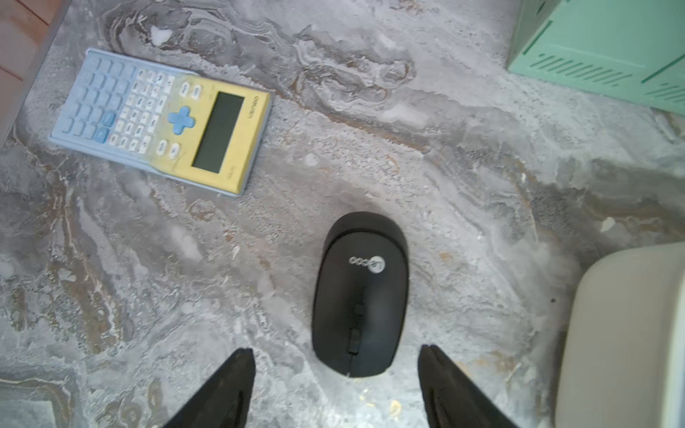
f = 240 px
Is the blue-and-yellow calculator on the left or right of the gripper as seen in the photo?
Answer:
Left.
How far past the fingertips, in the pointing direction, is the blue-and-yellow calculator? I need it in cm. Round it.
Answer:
Approx. 13 cm.
